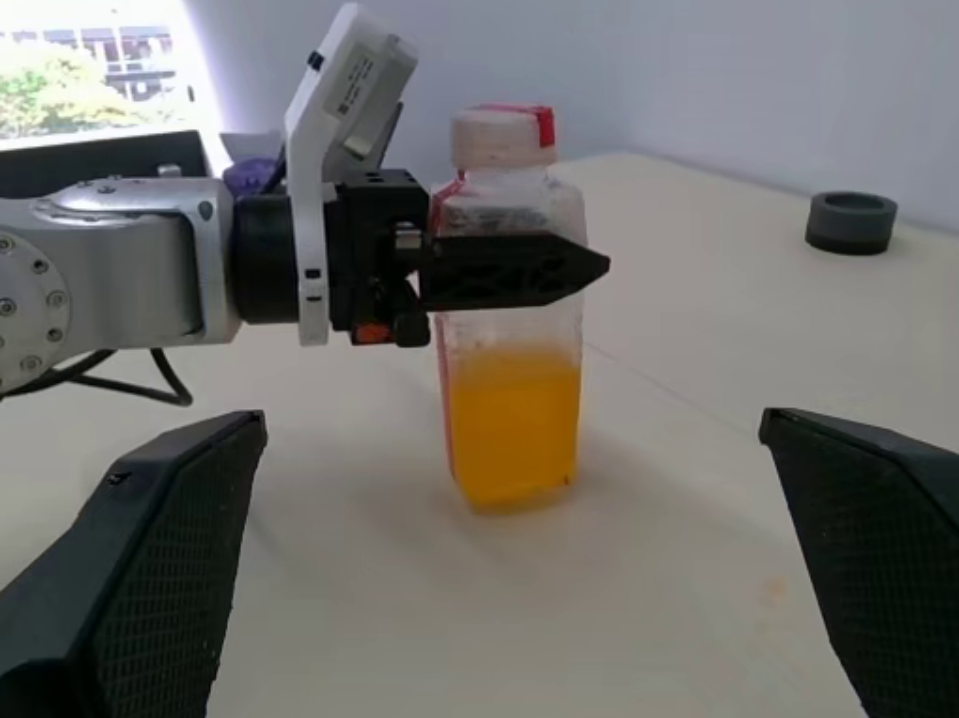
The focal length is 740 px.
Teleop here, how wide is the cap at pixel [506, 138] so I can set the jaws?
About 2.2 centimeters.
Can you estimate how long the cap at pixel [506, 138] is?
My estimate is 3.5 centimeters.
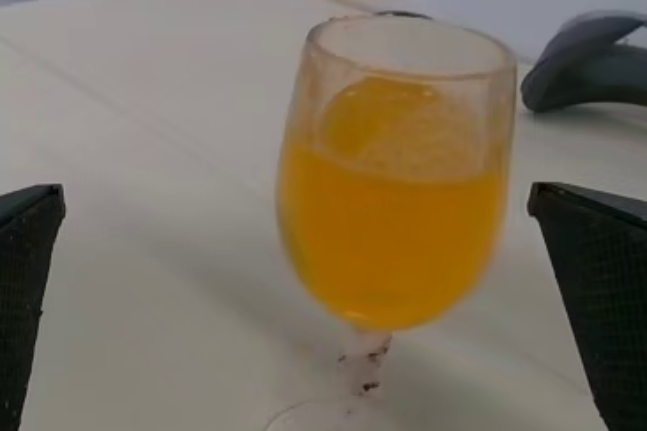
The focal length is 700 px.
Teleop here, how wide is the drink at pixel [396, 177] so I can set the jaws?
About 6.2 centimeters.
